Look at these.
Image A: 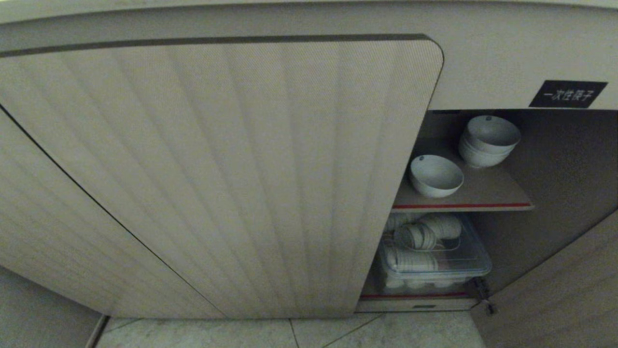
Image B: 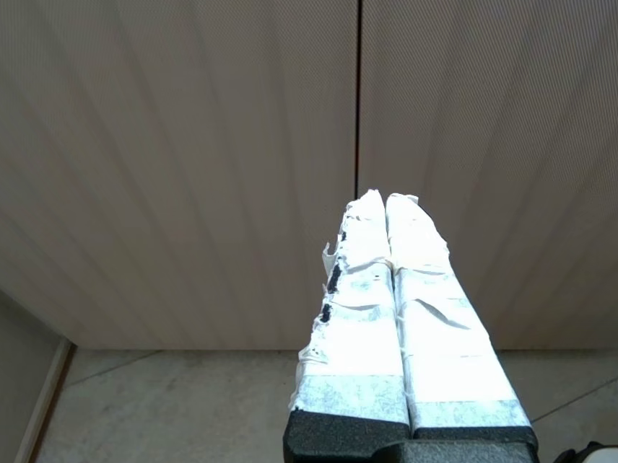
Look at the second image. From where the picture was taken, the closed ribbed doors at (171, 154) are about 36.9 centimeters away.
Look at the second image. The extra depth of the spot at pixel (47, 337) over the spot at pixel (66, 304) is 12.8 centimeters.
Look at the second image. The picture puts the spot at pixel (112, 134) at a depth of 35.6 centimeters.
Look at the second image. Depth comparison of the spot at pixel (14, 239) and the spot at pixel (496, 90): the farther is the spot at pixel (14, 239).
